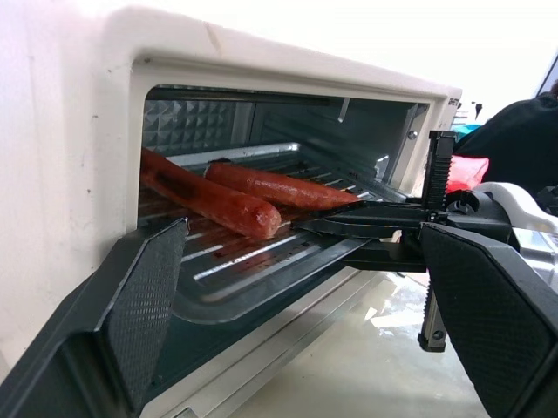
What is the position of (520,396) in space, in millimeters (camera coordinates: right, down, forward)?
(44, 34, 62)

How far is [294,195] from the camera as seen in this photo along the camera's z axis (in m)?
0.231

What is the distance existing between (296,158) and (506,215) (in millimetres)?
222

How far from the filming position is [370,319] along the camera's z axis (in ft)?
1.058

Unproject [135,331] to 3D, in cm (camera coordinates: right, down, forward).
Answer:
(-2.8, 2.4, 6.8)

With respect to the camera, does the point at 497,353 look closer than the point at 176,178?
Yes

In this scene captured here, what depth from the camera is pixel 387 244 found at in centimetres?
21.3

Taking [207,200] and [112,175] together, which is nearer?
[112,175]

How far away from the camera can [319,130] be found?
0.366m

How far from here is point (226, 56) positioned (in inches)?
3.89

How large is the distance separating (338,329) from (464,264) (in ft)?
0.788

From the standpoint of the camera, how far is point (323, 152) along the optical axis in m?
0.369

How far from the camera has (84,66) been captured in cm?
7.7

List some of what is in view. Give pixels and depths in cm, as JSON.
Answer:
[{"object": "sausage tray", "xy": [261, 262], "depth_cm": 18.0}]

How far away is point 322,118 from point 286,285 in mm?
243

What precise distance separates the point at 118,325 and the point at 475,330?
73mm

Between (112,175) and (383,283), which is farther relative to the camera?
(383,283)

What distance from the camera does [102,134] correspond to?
8.4 cm
